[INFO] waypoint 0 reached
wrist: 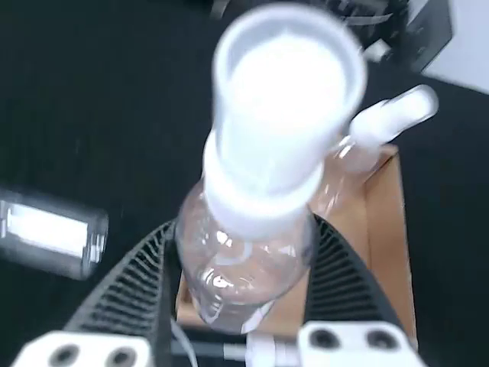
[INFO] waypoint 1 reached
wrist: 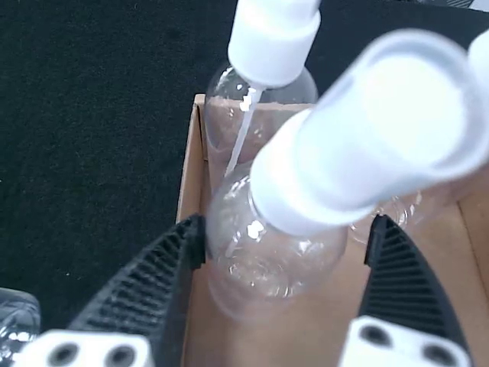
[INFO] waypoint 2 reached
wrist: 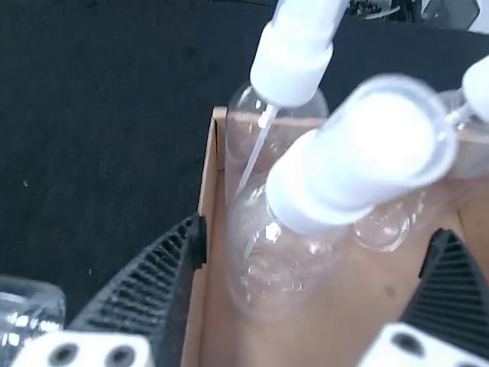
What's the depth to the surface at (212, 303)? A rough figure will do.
182 mm
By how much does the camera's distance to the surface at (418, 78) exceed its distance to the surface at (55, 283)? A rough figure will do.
89 mm
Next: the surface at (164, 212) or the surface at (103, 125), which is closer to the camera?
the surface at (164, 212)
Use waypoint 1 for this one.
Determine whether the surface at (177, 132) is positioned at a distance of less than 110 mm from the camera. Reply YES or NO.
NO
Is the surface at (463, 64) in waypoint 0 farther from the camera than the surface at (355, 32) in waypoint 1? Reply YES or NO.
YES
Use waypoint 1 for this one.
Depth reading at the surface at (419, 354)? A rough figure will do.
70 mm
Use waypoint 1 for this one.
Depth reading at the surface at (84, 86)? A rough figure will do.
244 mm
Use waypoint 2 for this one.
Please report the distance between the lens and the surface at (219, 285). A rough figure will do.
186 mm
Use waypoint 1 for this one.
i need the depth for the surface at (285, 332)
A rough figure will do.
164 mm
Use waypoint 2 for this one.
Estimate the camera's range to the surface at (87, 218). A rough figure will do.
208 mm
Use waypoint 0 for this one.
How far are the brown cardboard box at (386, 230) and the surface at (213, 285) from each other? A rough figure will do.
211 mm
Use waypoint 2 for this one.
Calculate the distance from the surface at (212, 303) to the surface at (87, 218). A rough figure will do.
91 mm
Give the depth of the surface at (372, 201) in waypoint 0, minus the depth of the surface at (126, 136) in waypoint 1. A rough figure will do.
80 mm
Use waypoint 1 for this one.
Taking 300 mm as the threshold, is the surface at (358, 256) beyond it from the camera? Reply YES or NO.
NO
